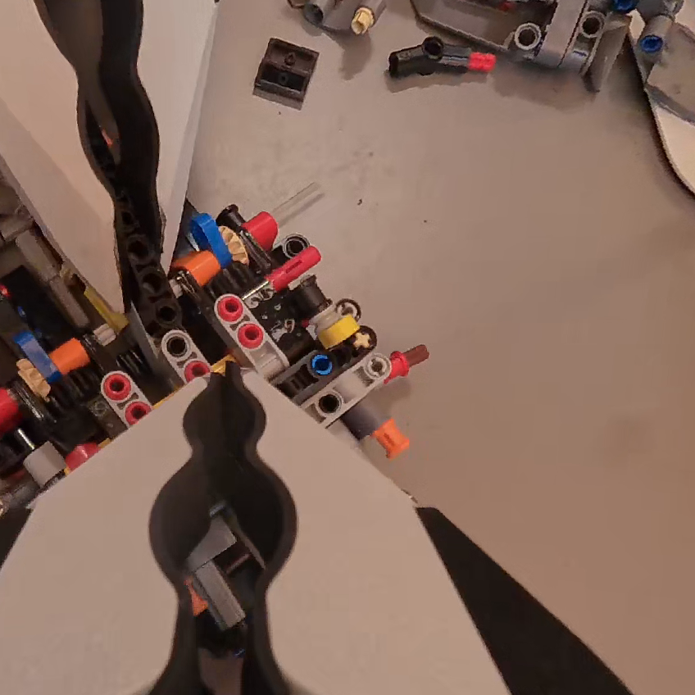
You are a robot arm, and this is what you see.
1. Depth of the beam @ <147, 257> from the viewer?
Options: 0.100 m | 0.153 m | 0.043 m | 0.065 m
0.153 m
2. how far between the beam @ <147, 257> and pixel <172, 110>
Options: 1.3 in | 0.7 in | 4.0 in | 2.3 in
1.3 in
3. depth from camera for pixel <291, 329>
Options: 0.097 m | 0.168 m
0.168 m
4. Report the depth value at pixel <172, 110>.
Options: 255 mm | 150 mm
150 mm
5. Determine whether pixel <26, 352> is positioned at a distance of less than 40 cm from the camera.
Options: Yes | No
Yes
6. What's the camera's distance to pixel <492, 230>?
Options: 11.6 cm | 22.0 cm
22.0 cm
